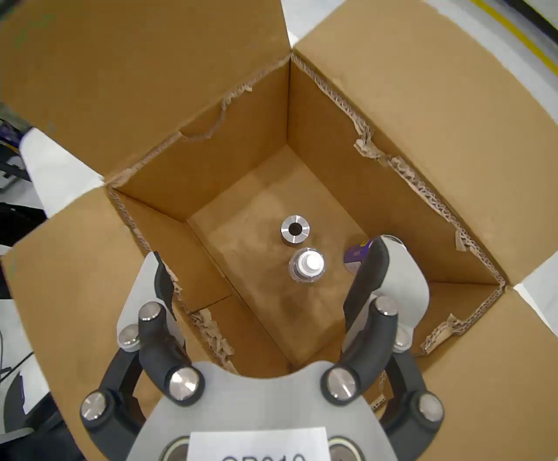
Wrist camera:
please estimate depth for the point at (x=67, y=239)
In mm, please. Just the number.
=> 186
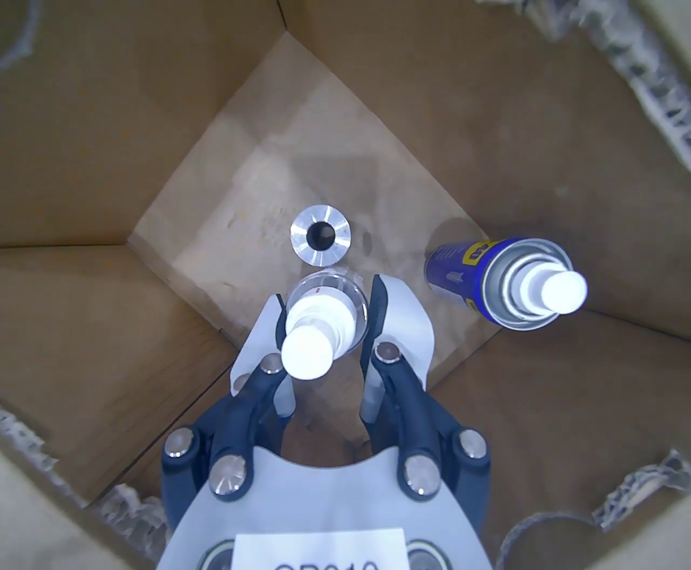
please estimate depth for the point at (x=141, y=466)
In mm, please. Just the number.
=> 122
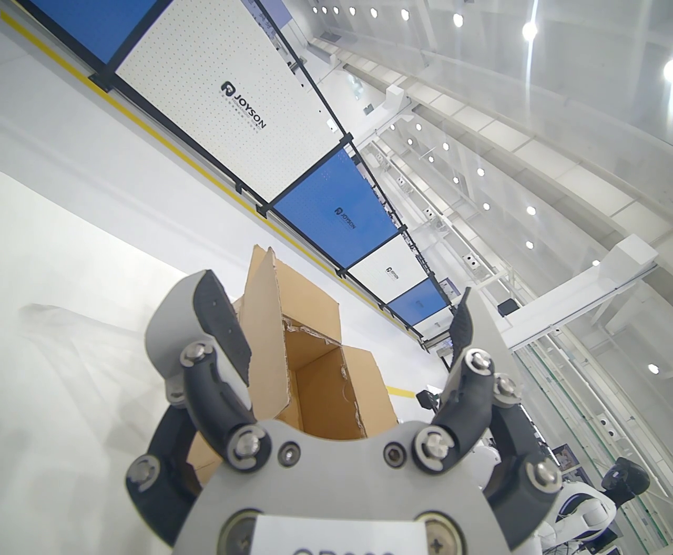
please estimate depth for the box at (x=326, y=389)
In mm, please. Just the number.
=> 592
